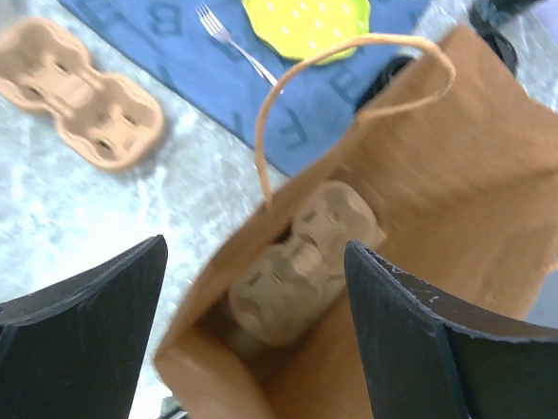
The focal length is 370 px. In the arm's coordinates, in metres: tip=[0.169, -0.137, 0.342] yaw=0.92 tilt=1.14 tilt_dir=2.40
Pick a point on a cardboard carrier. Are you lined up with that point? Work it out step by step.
Cardboard carrier: at (299, 266)
Going straight down, the gripper lands at: (214, 280)
Offset right in the image ≈ 0.100 m
Offset up in the image ≈ 0.017 m
Image right, in the arm's axes = (cos(yaw), sin(yaw)) = (cos(0.92), sin(0.92)) = (0.606, 0.796)
Image up, in the arm's axes = (-sin(yaw), cos(yaw)) = (-0.796, 0.606)
Move = offset right × image right + offset up × image up = 0.100 × (0.606, 0.796) + 0.017 × (-0.796, 0.606) = (0.047, 0.090) m
Target = tip + move = (0.169, -0.137) + (0.047, 0.090) = (0.216, -0.047) m
Length of the move = √(0.047² + 0.090²) = 0.102 m
Lined up (within 0.02 m)? 0.102 ≥ 0.02, so no
